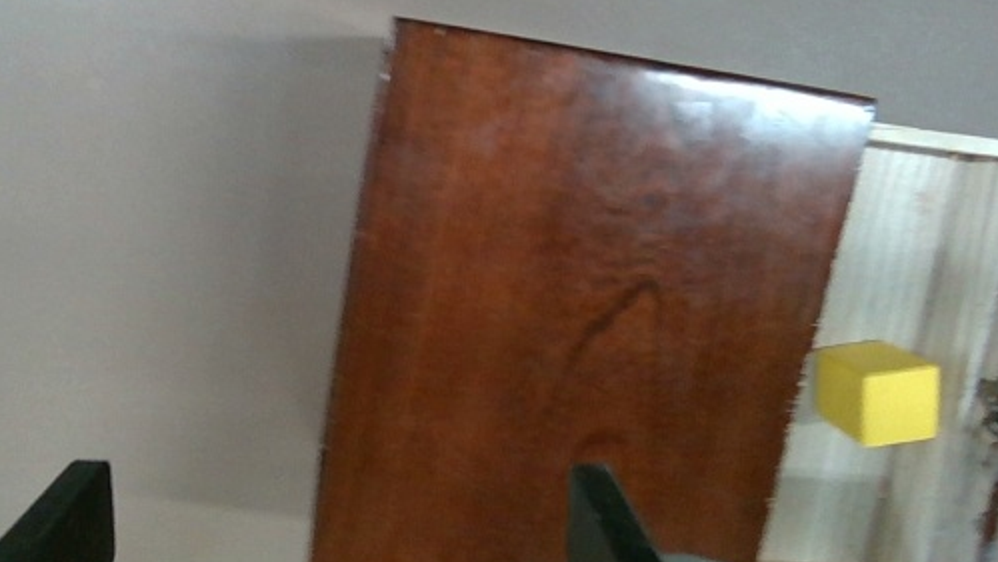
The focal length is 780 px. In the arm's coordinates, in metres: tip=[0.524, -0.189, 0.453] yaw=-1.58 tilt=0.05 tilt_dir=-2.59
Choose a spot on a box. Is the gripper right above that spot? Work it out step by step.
Box: pixel (581, 343)
Where the gripper would land: (356, 267)
Error right in the picture ≈ 0.120 m
Error up in the picture ≈ -0.044 m
Picture right, in the arm's axes = (cos(yaw), sin(yaw)) = (cos(-1.58), sin(-1.58)) = (-0.009, -1.000)
Picture up, in the arm's axes = (-sin(yaw), cos(yaw)) = (1.000, -0.009)
Move = error right × picture right + error up × picture up = 0.120 × (-0.009, -1.000) + (-0.044) × (1.000, -0.009) = (-0.045, -0.120) m
New position = tip + move = (0.524, -0.189) + (-0.045, -0.120) = (0.479, -0.309) m
Length of the move = √((-0.045)² + (-0.120)²) = 0.128 m
Lined up (within 0.02 m)? 0.128 ≥ 0.02, so no
